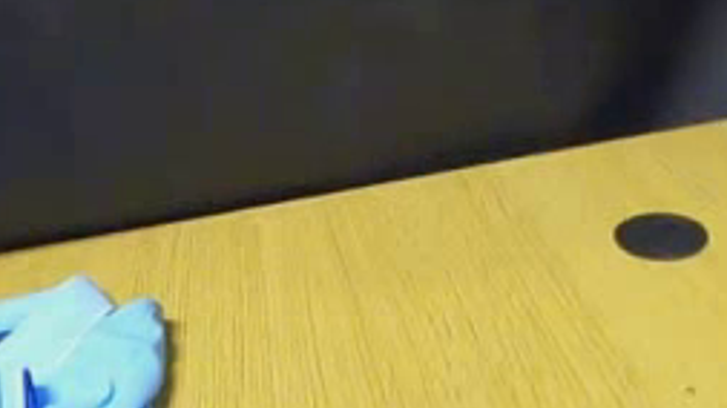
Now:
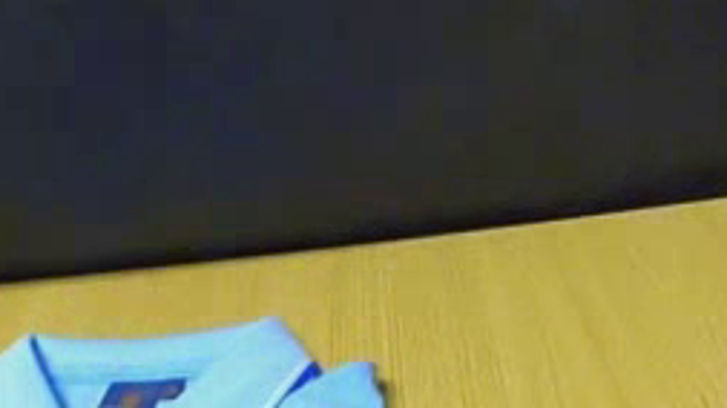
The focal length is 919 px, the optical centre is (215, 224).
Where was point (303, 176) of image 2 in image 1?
[111, 167]
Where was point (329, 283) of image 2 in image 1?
[136, 251]
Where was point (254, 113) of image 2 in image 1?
[65, 116]
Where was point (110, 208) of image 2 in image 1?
out of view
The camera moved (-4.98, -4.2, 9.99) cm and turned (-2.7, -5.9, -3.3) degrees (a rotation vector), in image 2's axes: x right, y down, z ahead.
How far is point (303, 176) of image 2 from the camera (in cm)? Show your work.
Same point in image 1: (111, 167)
Lens distortion: too large to triangulate
Depth by eye ≈ 49.1 cm
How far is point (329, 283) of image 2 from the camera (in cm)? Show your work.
Same point in image 1: (136, 251)
Lens distortion: too large to triangulate
Depth by eye ≈ 47.0 cm
